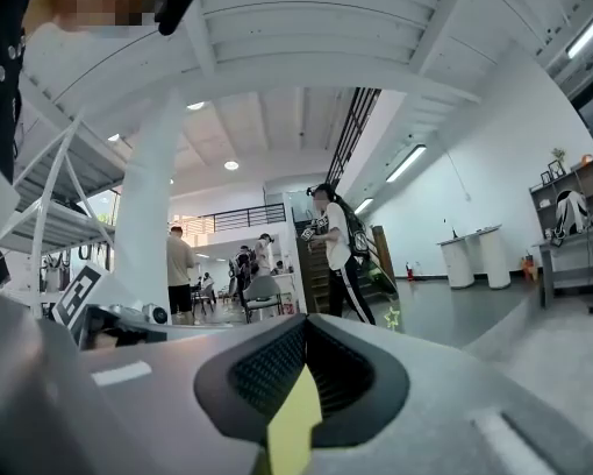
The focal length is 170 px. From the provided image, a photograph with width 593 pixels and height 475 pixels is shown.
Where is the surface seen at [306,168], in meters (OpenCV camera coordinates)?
(0.410, -3.039, 7.347)

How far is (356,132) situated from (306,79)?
2.296 metres

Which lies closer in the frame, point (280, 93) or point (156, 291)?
point (156, 291)

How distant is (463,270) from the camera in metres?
1.906

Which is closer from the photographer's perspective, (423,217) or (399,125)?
(399,125)

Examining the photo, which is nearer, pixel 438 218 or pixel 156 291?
pixel 156 291

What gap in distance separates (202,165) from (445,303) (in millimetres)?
9395

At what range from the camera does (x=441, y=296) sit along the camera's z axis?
1.950 meters

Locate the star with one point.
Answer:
[390,316]

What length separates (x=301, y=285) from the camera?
104.97 inches

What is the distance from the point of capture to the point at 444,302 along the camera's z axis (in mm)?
1724

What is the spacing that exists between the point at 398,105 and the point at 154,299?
9.218 feet

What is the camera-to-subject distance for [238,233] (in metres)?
6.823

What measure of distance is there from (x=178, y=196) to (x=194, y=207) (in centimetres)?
115.6

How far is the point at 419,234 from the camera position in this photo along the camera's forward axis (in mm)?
3241

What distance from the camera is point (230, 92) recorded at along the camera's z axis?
1214 mm

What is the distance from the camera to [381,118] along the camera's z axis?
1903mm

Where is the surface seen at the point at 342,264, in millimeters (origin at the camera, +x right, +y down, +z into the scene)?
(384, 233, 1436)
